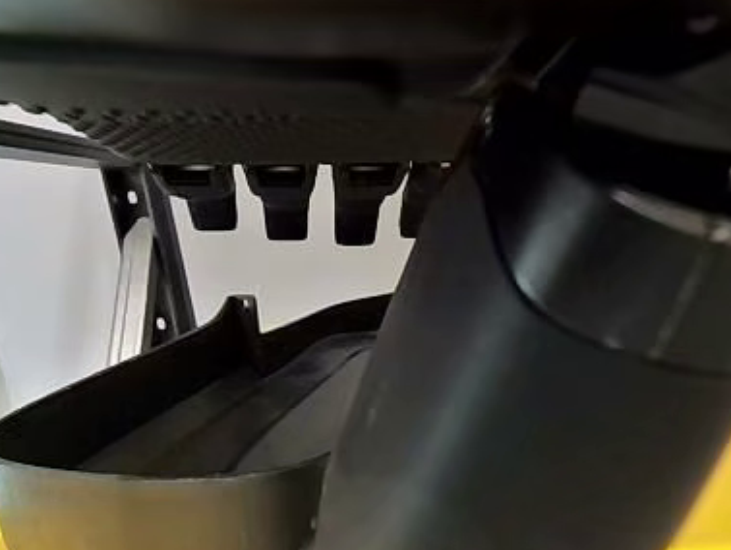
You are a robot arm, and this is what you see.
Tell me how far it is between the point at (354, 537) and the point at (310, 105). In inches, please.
Around 2.2 inches
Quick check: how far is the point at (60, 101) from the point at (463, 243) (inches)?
Around 1.9 inches
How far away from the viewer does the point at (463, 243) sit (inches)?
Around 2.5 inches
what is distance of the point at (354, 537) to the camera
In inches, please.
Around 3.0 inches
